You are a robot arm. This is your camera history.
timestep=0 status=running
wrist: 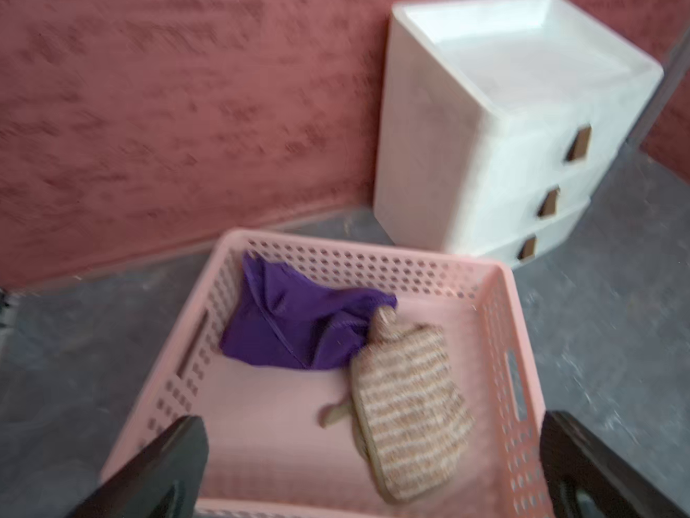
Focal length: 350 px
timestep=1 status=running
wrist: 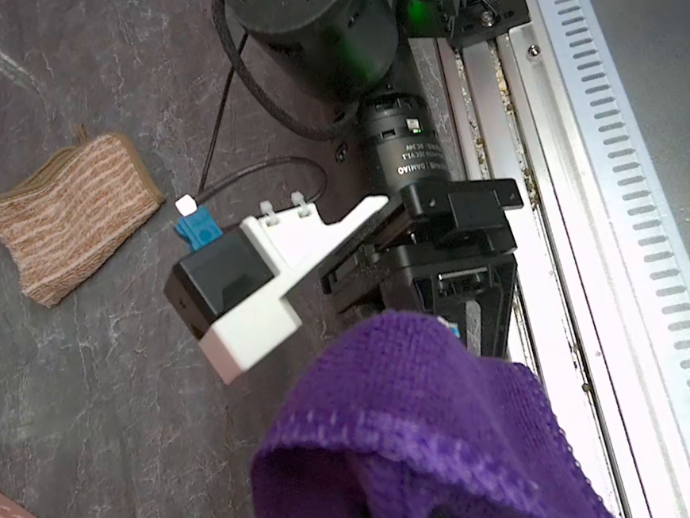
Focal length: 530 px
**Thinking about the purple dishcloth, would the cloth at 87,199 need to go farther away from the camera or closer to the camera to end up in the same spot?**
closer

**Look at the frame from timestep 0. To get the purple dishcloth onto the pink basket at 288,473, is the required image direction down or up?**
down

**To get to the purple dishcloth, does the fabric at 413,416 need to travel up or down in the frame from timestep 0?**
up

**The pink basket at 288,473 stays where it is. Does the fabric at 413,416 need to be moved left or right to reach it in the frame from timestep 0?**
left

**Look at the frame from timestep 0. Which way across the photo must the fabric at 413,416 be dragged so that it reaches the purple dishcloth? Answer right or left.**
left

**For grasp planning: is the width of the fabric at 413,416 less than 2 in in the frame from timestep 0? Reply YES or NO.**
NO

